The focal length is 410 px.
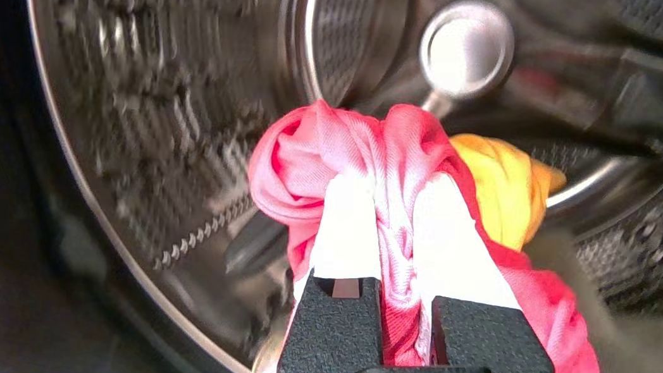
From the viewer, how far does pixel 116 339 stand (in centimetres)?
25.6

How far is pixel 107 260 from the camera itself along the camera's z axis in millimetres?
279

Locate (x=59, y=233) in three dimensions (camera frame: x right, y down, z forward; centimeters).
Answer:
(-16.8, 2.9, 25.9)

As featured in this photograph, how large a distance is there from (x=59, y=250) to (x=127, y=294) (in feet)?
0.16

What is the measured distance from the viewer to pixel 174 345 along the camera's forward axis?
10.73 inches

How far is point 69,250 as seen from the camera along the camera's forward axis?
262mm

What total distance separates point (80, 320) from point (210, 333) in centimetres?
7.9

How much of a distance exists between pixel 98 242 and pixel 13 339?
0.07 meters

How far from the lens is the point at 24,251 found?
0.24 meters

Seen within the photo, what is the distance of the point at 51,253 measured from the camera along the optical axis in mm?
252

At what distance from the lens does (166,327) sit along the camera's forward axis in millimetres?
279

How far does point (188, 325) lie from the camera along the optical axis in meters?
0.28

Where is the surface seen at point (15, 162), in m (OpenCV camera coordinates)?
(-0.182, -0.014, 0.243)

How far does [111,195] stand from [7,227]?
66mm

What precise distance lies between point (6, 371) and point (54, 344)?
0.02 m

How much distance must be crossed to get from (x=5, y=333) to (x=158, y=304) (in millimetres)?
85

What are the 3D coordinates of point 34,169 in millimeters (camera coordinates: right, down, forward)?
(-177, -10, 252)

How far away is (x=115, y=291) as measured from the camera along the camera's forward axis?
0.901ft
